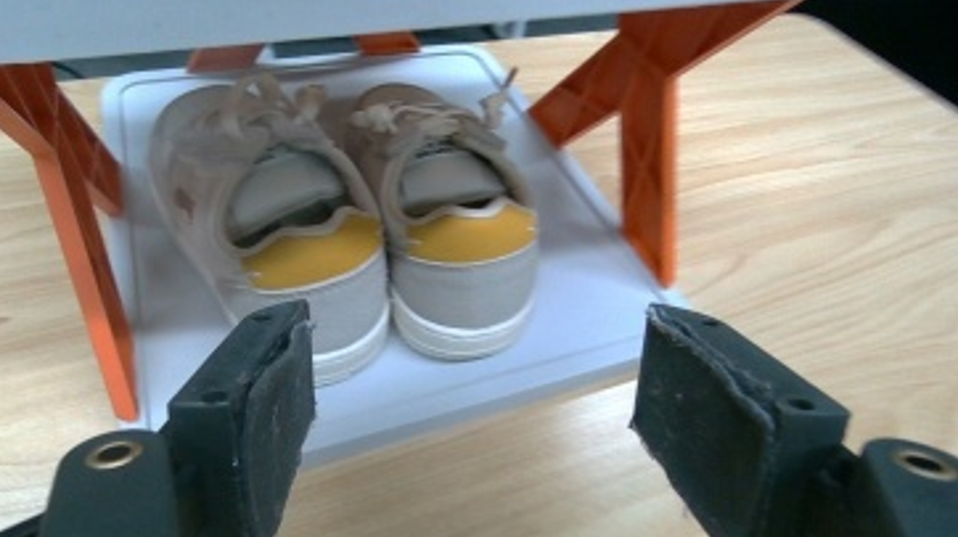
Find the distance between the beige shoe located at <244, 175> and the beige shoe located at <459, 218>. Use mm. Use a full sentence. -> The beige shoe located at <244, 175> and the beige shoe located at <459, 218> sit about 78 mm from each other.
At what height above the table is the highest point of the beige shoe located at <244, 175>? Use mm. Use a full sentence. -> Measured up from the table, the highest point of the beige shoe located at <244, 175> is at 83 mm.
